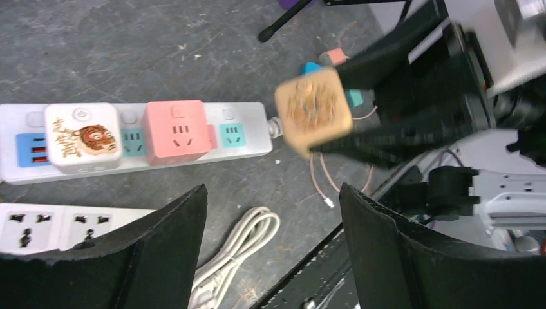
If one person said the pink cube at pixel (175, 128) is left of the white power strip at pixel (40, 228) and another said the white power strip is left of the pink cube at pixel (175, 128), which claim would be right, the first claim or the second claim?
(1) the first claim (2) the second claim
(2) the second claim
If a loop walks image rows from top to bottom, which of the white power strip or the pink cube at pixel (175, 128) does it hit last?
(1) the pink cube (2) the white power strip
(2) the white power strip
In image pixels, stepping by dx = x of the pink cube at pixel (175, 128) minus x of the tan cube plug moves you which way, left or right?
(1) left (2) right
(1) left
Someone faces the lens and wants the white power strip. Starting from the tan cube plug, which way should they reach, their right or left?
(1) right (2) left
(1) right
